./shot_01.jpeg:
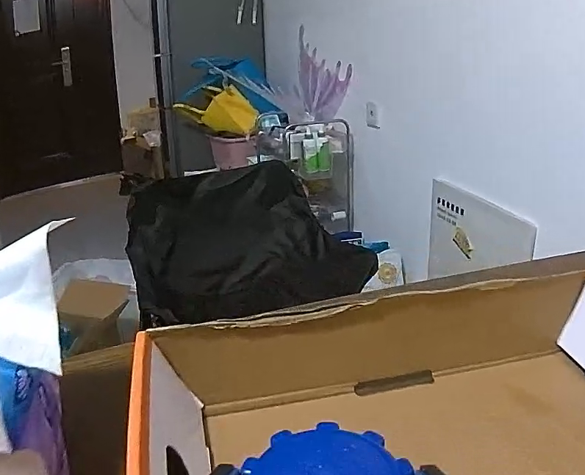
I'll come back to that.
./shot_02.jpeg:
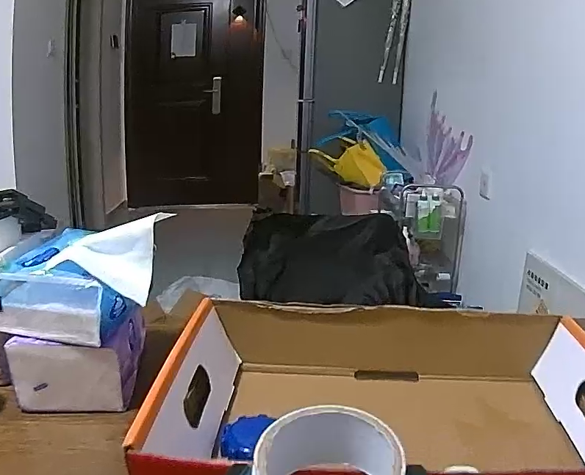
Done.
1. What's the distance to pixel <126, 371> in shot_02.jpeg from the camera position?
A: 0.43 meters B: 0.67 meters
A
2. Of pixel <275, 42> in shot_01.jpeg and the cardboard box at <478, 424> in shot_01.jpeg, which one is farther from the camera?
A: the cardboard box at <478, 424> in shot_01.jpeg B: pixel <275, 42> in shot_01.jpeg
B
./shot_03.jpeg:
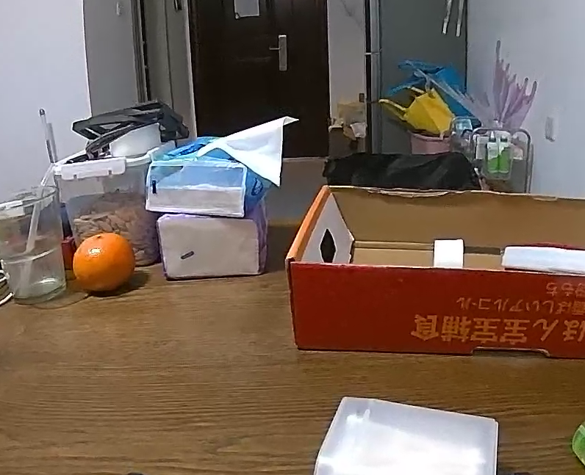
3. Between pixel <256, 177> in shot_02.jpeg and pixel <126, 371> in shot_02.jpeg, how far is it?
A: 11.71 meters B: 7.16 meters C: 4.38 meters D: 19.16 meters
C
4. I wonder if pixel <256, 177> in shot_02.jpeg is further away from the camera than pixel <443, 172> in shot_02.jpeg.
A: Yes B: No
A
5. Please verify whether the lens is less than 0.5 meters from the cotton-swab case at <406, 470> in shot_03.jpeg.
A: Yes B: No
A
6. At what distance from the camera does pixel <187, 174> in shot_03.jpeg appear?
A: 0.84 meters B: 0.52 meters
B
